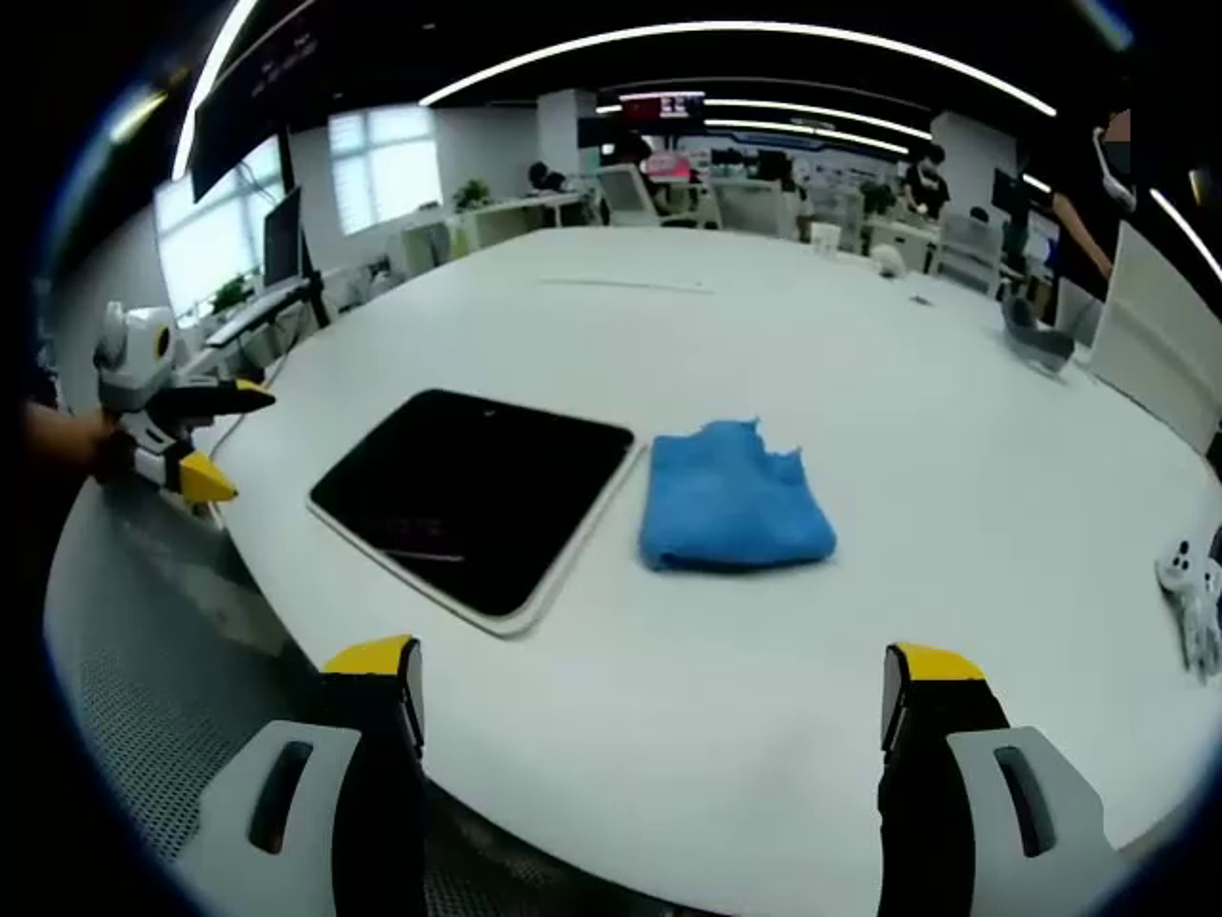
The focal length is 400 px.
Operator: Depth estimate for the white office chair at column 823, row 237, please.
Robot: 29.2 in
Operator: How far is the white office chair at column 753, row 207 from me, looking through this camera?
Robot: 70.5 in
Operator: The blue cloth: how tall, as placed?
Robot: 1.0 in
